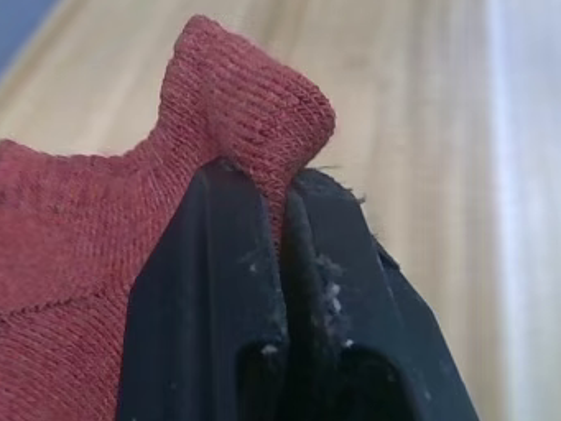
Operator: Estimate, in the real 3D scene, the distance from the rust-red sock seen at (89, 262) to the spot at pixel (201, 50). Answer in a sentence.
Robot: A string stretched from the rust-red sock seen at (89, 262) to the spot at pixel (201, 50) would measure 0.040 m.
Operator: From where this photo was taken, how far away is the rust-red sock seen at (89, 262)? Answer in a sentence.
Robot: Measured from the camera, the rust-red sock seen at (89, 262) is 0.107 m away.
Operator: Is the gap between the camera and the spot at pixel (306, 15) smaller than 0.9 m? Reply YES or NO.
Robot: YES
